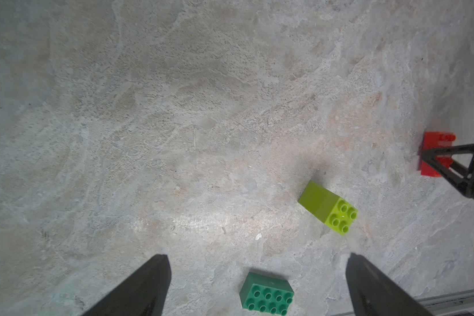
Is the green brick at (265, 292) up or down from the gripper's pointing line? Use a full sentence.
To aim directly at the green brick at (265, 292), the end effector must shift, in its own frame, down.
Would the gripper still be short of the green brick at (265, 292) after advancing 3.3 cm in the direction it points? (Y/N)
Y.
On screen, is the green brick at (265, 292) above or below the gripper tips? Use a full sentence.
The green brick at (265, 292) appears below the gripper tips in the shot.
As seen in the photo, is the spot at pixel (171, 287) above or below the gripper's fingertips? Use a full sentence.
The spot at pixel (171, 287) appears below the gripper's fingertips in the photo.
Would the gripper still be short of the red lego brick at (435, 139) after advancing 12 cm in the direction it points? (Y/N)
Y.
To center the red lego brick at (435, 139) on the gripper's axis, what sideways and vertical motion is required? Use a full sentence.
To center the red lego brick at (435, 139) on the tool axis, the gripper moves 264 mm to the right and 25 mm down.
